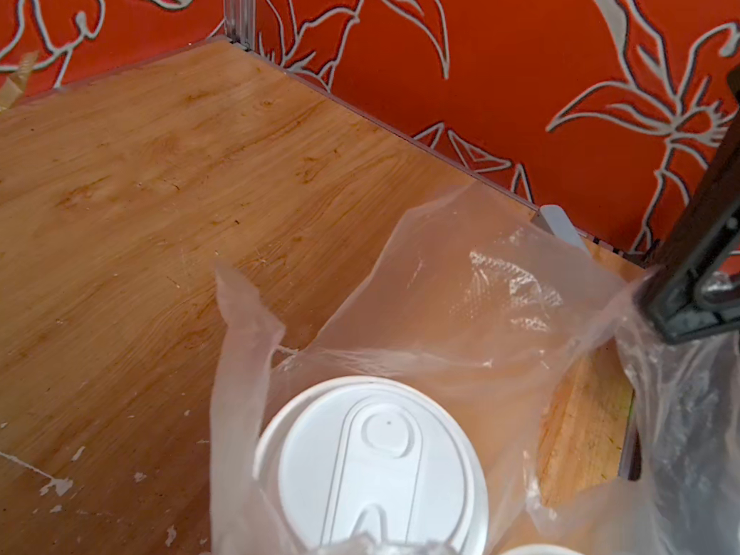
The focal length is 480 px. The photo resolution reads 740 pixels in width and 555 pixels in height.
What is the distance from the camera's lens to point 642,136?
611mm

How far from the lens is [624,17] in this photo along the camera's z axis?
56.0 cm

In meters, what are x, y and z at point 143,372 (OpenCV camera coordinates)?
(-0.171, 0.069, 0.379)

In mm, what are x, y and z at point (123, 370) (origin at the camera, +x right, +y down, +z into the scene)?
(-185, 67, 377)

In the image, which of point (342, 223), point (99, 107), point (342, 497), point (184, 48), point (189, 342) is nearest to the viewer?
point (342, 497)

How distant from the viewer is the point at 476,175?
0.759 metres

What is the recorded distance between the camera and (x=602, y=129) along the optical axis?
63.1cm

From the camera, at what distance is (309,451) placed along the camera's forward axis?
4.43 inches

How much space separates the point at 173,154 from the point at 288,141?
0.136 m

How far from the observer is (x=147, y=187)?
1.701ft

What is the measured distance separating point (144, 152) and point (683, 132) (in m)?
0.642

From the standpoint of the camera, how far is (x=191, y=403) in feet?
1.208

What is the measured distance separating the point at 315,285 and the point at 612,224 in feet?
1.550

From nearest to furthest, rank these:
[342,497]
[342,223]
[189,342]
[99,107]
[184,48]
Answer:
[342,497] → [189,342] → [342,223] → [99,107] → [184,48]

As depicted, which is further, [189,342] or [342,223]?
[342,223]

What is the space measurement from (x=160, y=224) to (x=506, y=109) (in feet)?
1.569

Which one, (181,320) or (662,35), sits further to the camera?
(662,35)

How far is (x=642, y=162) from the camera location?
2.056 ft

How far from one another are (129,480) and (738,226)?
35.6 cm

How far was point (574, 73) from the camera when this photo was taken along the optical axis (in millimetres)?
618

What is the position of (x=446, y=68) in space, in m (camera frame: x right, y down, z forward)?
(0.114, -0.279, 0.703)

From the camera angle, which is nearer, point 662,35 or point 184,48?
point 662,35
